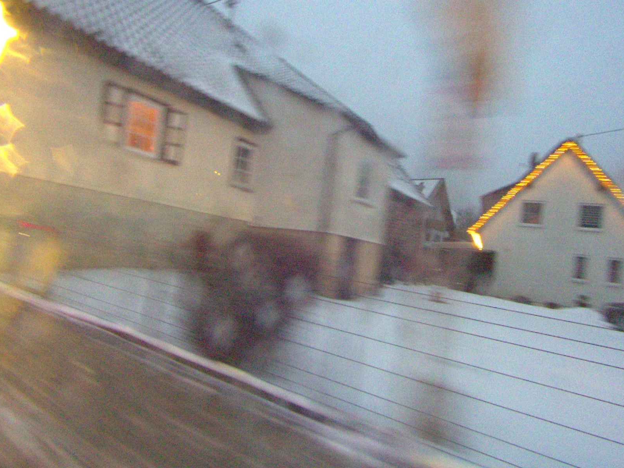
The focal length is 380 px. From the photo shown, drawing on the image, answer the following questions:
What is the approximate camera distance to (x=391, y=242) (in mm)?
19845

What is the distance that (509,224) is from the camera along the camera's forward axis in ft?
69.5

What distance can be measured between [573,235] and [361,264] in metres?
14.9

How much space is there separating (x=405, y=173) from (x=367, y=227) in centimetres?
1300

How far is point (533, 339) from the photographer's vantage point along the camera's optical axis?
720 centimetres

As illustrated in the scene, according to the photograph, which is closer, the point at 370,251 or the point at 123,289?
the point at 123,289

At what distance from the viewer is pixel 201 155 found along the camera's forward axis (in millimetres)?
10427

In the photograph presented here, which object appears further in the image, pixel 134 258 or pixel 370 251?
pixel 370 251

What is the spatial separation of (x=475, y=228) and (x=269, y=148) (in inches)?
578

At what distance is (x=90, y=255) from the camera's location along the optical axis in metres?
8.42

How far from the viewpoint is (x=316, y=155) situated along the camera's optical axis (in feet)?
34.9

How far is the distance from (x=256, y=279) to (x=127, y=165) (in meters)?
6.51

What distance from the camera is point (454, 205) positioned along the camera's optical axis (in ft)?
8.25

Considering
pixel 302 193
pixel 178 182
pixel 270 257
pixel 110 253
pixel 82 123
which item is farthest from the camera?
pixel 302 193

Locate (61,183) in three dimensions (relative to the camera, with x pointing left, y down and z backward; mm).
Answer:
(4947, -961, -7892)

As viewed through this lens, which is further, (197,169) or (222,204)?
(222,204)

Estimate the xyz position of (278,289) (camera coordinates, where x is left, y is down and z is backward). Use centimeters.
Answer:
(31, 51, -362)

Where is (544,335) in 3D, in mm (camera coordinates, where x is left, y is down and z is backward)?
(-4866, 2056, -7787)

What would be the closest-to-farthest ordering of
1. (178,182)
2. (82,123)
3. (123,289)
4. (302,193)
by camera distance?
(123,289) → (82,123) → (178,182) → (302,193)

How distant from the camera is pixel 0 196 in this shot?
23.6 feet

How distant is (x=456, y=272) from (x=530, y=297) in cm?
2120

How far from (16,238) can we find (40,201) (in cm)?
78

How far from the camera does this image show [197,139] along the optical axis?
10.3 m
